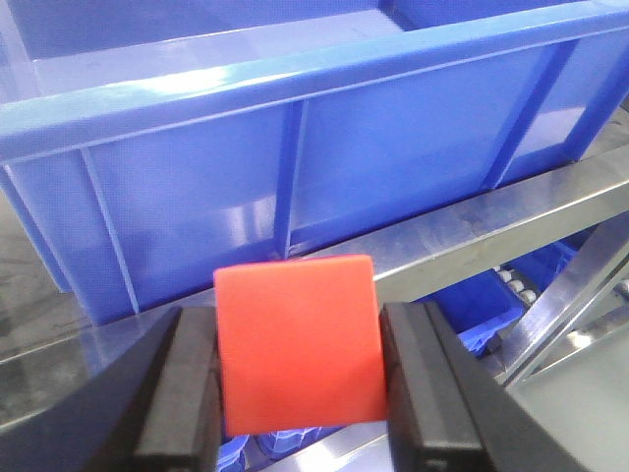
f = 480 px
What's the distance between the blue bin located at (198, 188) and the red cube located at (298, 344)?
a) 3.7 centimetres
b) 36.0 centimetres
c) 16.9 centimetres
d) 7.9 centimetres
c) 16.9 centimetres

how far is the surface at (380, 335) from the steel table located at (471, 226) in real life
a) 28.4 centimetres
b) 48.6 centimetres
a) 28.4 centimetres

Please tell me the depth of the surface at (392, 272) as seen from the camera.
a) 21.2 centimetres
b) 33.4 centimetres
b) 33.4 centimetres

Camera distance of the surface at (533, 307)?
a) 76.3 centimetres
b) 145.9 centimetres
a) 76.3 centimetres

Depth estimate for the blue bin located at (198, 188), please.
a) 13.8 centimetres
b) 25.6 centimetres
b) 25.6 centimetres

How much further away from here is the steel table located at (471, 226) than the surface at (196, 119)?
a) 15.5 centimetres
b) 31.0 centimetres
a) 15.5 centimetres

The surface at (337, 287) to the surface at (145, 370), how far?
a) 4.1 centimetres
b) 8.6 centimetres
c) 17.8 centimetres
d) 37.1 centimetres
a) 4.1 centimetres

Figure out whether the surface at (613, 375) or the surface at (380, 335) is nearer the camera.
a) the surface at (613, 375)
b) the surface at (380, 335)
b) the surface at (380, 335)

